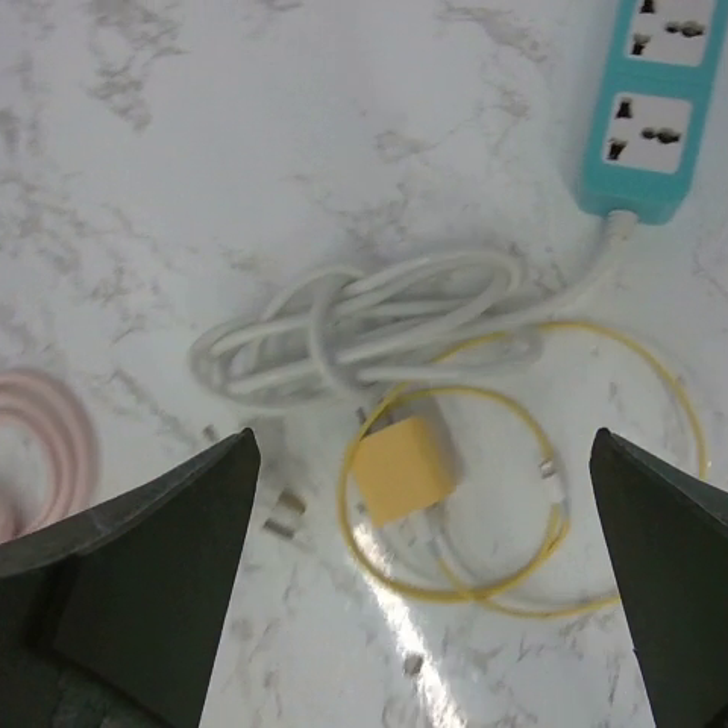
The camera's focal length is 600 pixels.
- How wide should I open the fingers to get around the yellow plug, in centimetres? Tell me briefly.
- Looks like 4.4 centimeters.
- Find the depth of the yellow plug. Answer in centimetres. Tell me briefly.
- 28.1 centimeters from the camera.
- What's the straight distance from the teal power strip located at (666, 46) over to the yellow plug located at (399, 469), in centimetres? Tell me briefly.
- Close to 22.9 centimeters.
- How far back from the lens is the teal power strip, in centimetres? Tell me briefly.
- Depth: 26.6 centimeters.
